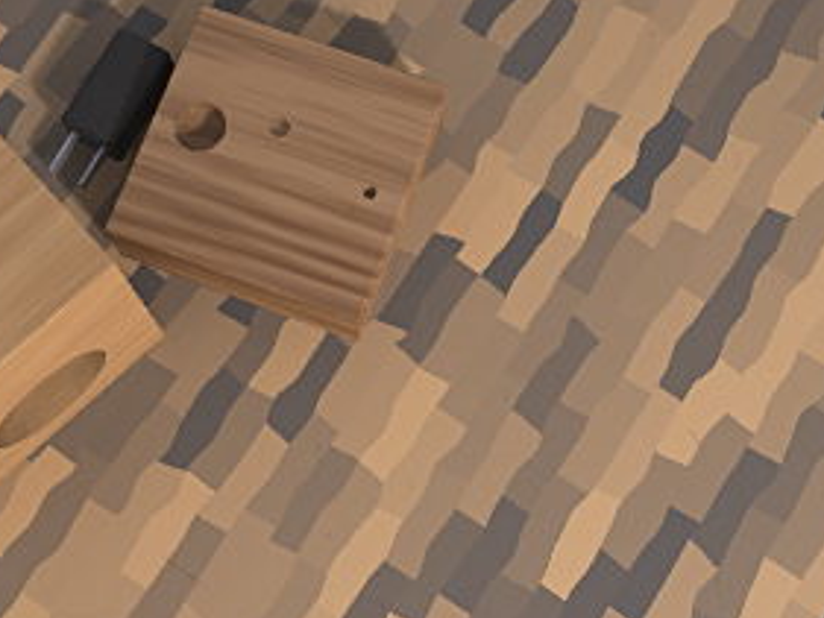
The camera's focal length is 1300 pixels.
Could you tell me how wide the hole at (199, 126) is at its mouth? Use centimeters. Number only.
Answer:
1.8
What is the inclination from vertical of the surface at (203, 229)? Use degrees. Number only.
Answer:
90
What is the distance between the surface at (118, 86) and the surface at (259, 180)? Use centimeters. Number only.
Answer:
6.8
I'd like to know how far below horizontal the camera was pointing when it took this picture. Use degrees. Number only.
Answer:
77
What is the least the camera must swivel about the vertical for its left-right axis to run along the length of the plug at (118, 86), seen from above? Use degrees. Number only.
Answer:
62
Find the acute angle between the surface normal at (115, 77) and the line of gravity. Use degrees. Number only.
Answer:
1
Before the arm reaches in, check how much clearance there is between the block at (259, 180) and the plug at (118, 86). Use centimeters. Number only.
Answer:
0.8
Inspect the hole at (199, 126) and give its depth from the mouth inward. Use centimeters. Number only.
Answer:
0.9
